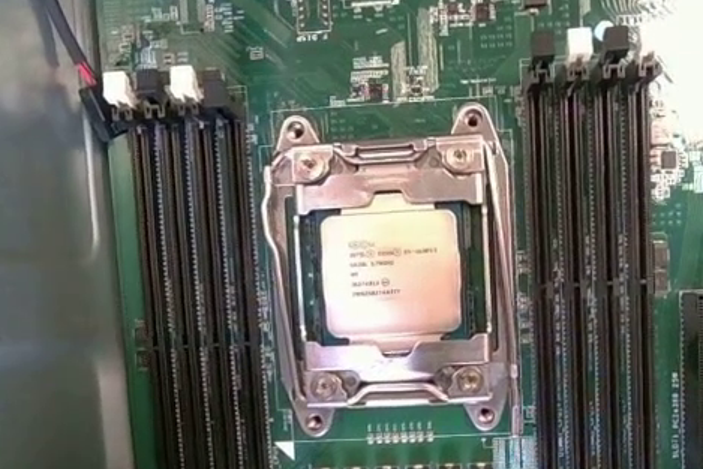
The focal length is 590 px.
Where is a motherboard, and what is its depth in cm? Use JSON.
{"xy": [513, 224], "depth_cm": 18.3}
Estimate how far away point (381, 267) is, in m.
0.18
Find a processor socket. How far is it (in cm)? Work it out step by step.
Pixel: (388, 234)
Edge pixels: (384, 141), (394, 405)
Size in the image = √((394 - 384)² + (405 - 141)²) = 264 px
Physical size ≈ 8.2 cm
Depth = focal length × physical size / size in the image = 590 × 8.2 / 264 = 18.3 cm
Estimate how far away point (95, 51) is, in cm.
18.9
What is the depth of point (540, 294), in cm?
18.4
